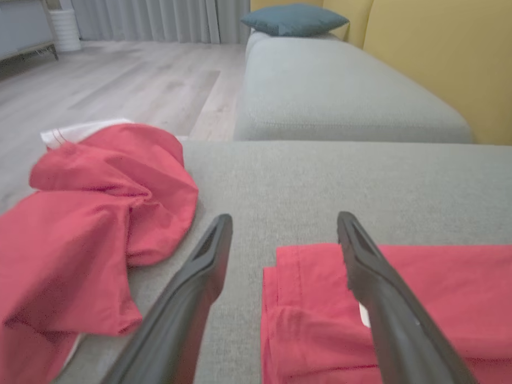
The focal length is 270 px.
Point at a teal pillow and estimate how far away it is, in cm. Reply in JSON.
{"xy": [298, 20], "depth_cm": 145.5}
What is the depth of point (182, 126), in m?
1.325
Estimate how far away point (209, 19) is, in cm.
312.9
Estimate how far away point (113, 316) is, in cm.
16.7
